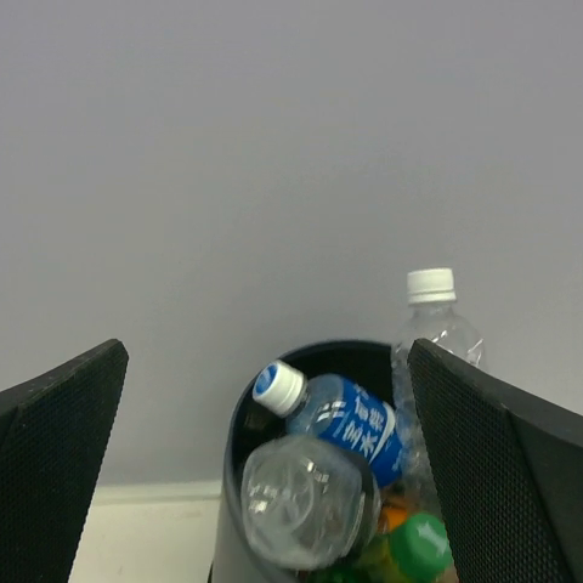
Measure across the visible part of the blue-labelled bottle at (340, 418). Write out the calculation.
Actual size ≈ 10.7 cm
Opposite edges: (262, 372), (403, 456)
Size in the image = √((403 − 262)² + (456 − 372)²) = 164 px
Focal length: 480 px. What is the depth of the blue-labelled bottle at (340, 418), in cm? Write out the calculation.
Depth = focal length × actual size ÷ size in the image = 480 × 10.7 ÷ 164 = 31.3 cm
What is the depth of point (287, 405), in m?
0.31
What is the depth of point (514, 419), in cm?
8.2
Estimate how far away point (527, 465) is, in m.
0.07
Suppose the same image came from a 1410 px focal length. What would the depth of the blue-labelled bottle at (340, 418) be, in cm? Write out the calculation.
Depth = focal length × actual size ÷ size in the image = 1410 × 10.7 ÷ 164 = 92.0 cm
